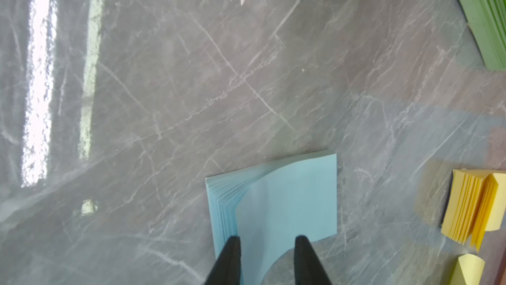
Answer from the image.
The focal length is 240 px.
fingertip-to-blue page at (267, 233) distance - 0.036 meters
